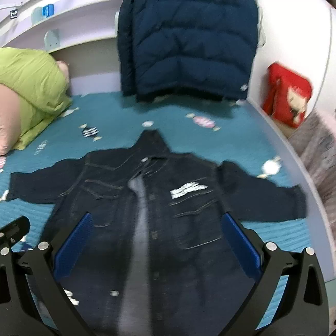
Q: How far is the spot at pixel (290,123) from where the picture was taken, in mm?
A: 811 millimetres.
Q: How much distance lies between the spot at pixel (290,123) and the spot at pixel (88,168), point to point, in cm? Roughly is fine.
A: 117 centimetres.
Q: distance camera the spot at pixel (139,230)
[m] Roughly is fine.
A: 0.36 metres.
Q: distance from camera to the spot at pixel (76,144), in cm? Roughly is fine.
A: 57 centimetres.
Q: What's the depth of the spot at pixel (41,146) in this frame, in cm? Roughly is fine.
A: 55 centimetres.
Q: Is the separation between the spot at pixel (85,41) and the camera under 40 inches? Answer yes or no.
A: Yes.
